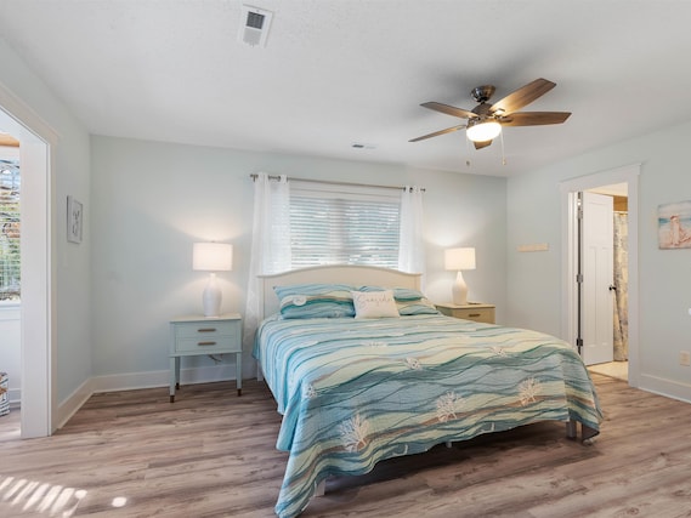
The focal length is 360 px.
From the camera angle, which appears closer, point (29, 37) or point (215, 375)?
point (29, 37)

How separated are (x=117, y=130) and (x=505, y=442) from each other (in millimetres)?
4050

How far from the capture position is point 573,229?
163 inches

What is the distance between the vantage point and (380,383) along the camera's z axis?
1869mm

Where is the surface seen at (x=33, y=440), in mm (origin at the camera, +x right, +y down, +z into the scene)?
(-2067, 1205, 2320)

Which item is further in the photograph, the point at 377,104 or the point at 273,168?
the point at 273,168

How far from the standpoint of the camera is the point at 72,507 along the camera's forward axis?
1.68m

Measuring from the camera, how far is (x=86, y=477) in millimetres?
1921

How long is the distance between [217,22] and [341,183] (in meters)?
2.34

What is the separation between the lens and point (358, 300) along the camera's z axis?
337 centimetres

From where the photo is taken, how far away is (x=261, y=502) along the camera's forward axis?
5.66ft

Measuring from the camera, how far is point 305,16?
1783mm

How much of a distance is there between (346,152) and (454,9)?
7.24 feet

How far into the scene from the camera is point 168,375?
11.5 ft

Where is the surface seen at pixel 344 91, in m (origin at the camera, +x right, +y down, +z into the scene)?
(-0.01, -1.20, 2.55)

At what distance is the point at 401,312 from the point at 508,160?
2.27m

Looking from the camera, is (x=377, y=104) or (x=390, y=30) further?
(x=377, y=104)

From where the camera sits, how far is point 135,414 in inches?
109

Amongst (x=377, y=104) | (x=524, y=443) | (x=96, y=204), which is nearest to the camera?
(x=524, y=443)

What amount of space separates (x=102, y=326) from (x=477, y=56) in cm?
379

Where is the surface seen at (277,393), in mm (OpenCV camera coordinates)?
(-438, 863, 2273)

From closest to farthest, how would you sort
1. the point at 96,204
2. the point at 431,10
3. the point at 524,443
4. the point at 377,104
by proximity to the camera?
the point at 431,10 < the point at 524,443 < the point at 377,104 < the point at 96,204

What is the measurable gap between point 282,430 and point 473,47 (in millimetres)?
2311
